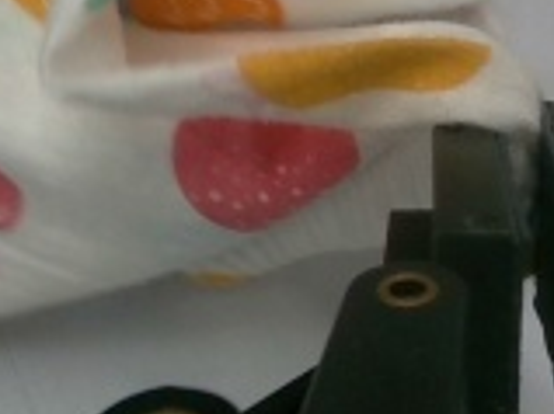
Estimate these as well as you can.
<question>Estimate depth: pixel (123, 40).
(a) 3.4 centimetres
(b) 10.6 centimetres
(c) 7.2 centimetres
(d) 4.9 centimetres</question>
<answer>(b)</answer>
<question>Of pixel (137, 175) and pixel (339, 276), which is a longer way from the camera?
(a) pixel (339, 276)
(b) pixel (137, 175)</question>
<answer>(a)</answer>
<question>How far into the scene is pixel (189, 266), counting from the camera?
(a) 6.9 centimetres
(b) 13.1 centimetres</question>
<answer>(b)</answer>
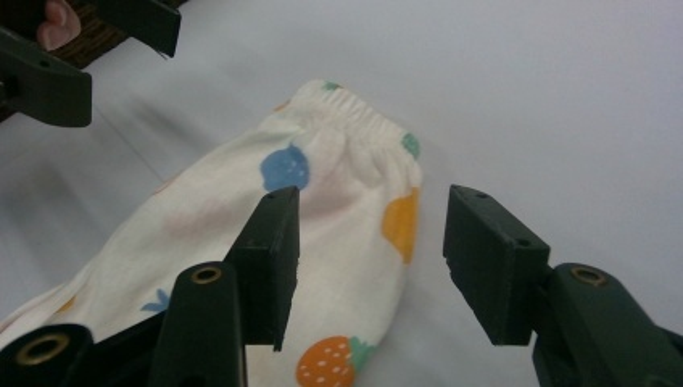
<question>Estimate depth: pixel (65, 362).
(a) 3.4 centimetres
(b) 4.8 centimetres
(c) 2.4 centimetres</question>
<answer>(b)</answer>
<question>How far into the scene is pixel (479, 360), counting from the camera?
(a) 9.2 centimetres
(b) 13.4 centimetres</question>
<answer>(b)</answer>
